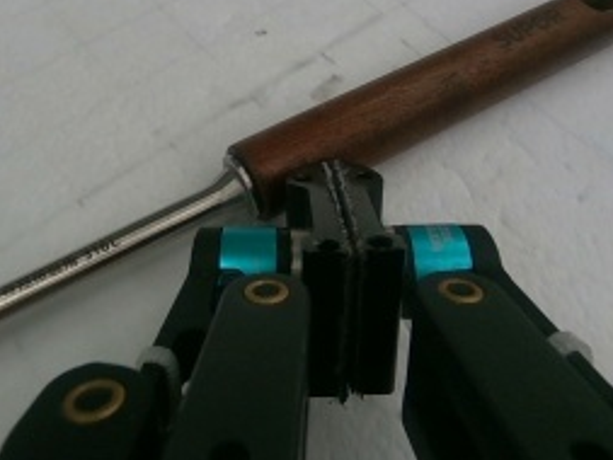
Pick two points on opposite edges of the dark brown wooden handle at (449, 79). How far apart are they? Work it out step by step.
True span ≈ 1.6 cm
Opposite edges: (436, 54), (467, 115)
Span in pixels = sqrt((467 - 436)^2 + (115 - 54)^2) = 68 px
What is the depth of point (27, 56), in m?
0.132
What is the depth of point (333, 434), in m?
0.091
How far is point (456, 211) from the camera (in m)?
0.115
